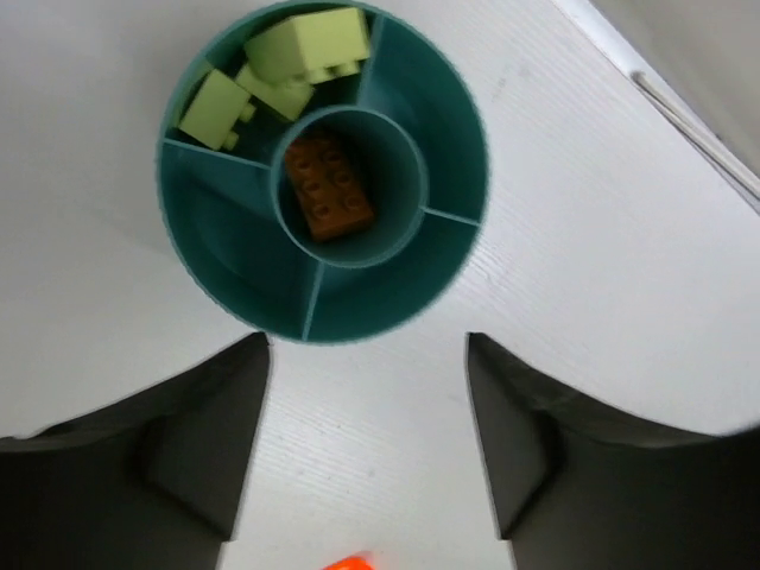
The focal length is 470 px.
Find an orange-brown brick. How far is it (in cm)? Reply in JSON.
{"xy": [334, 202], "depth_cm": 22.2}
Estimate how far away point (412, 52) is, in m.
0.203
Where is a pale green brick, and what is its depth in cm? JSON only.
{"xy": [286, 97], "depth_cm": 21.0}
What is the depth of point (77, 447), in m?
0.061
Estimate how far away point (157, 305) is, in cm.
28.3
